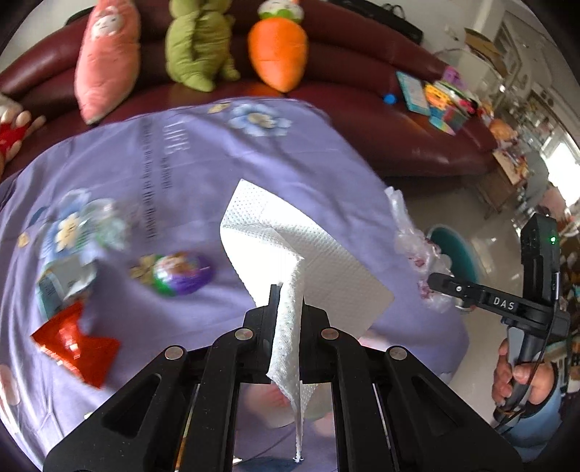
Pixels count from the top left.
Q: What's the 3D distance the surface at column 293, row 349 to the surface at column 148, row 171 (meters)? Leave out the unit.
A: 0.341
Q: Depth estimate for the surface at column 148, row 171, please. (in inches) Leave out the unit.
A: 11.6
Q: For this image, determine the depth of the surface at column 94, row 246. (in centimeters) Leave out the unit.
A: 21.3
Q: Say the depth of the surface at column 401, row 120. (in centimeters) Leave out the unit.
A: 79.2
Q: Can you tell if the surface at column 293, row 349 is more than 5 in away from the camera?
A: no
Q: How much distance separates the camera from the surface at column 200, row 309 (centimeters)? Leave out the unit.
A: 21.2
